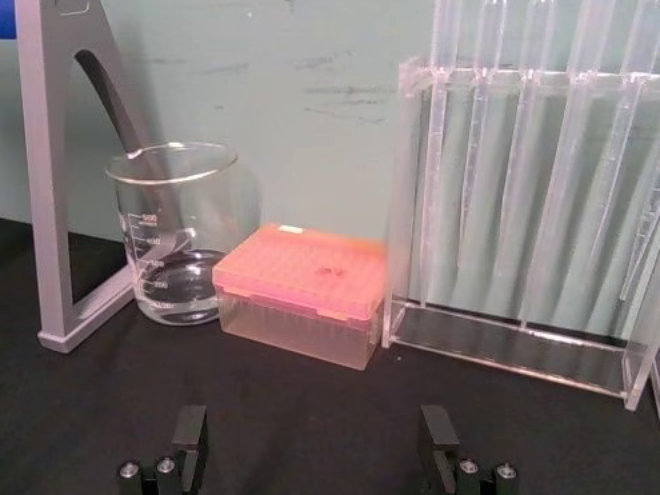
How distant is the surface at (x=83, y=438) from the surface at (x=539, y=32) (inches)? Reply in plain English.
The estimated distance from the surface at (x=83, y=438) to the surface at (x=539, y=32) is 13.7in.
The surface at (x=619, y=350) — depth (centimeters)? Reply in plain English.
The surface at (x=619, y=350) appears at a camera distance of 36.1cm.
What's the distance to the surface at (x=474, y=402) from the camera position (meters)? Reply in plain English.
The surface at (x=474, y=402) appears at a camera distance of 0.320m.
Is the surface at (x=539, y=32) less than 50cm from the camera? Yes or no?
Yes
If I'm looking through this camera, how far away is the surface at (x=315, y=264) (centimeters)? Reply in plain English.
From the viewpoint of this photo, the surface at (x=315, y=264) is 36.3cm away.
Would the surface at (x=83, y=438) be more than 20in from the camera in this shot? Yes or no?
No
